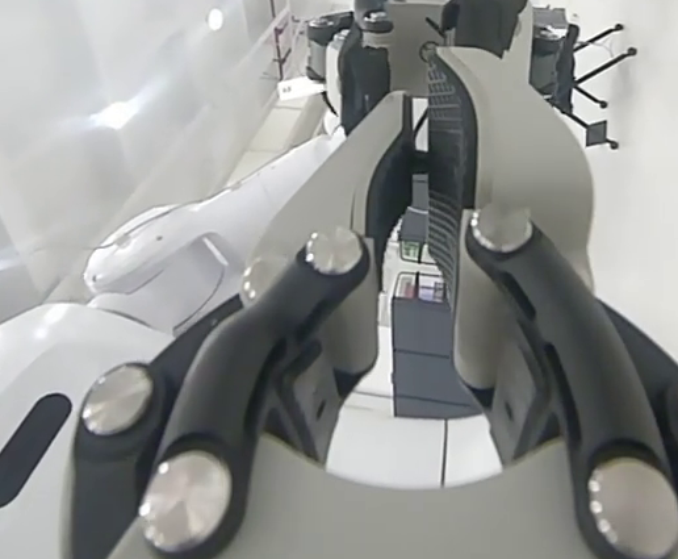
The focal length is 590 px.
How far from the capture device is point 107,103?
5606mm

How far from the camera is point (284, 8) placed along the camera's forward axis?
289.21 inches

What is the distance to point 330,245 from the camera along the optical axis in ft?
0.292

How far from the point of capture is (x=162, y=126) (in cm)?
635.6

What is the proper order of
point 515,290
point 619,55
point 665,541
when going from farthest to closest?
1. point 619,55
2. point 515,290
3. point 665,541

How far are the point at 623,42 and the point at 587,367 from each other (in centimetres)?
401.3

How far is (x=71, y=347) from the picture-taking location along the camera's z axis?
1.661 feet

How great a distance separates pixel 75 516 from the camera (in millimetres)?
78

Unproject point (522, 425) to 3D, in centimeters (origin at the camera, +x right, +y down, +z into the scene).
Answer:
(2.6, 1.9, 9.0)

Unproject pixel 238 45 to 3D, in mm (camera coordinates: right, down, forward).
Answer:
(-1283, -2921, 7044)

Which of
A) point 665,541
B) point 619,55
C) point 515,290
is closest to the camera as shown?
point 665,541

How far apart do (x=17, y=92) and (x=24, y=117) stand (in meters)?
0.220

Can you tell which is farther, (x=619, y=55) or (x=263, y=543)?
(x=619, y=55)

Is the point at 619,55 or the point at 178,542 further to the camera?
the point at 619,55

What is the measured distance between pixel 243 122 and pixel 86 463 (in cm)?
783.5

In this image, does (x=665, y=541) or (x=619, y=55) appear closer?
(x=665, y=541)

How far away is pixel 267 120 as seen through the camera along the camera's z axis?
773.9cm

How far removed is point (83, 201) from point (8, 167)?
84.4cm

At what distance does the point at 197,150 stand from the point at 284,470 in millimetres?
7227

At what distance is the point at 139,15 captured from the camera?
5557 millimetres

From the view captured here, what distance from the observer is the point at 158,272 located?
0.614 metres

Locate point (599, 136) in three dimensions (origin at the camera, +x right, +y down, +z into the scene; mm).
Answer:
(1792, -959, 3757)

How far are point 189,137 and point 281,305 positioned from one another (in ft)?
23.267
